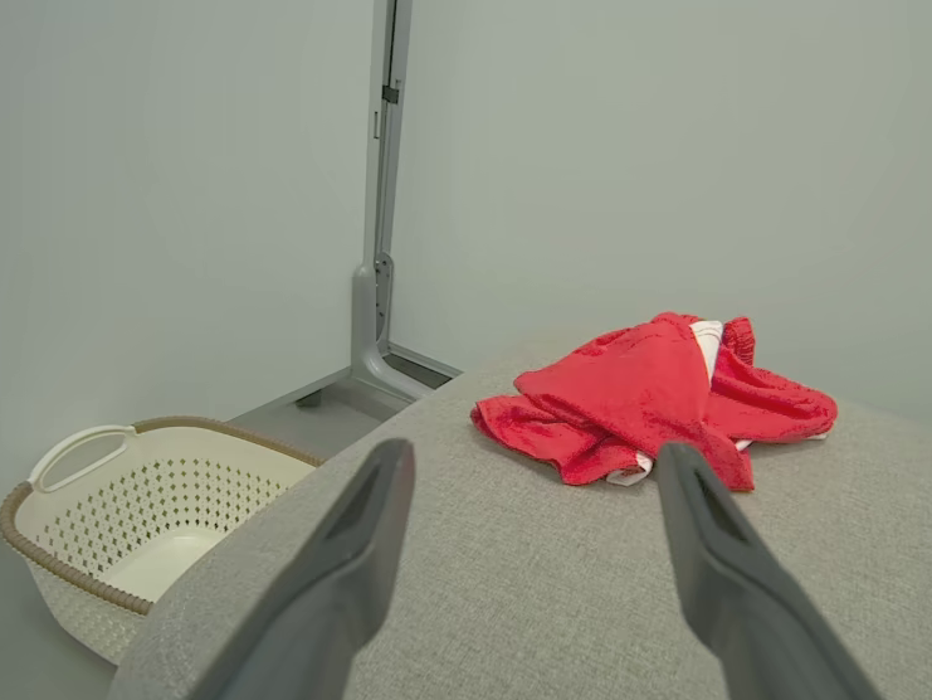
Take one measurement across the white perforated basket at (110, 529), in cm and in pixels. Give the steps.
Physical size ≈ 24.2 cm
Edge pixels: (44, 596), (218, 423)
Apparent size = √((218 - 44)² + (596 - 423)²) = 245 px
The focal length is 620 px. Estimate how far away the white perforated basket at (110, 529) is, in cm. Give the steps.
Depth = focal length × physical size / apparent size = 620 × 24.2 / 245 = 61.2 cm
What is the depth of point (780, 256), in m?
0.79
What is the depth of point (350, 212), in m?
0.90
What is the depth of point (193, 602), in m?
0.26
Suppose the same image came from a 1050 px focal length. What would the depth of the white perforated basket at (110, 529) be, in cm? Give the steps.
Depth = focal length × physical size / apparent size = 1050 × 24.2 / 245 = 103.7 cm
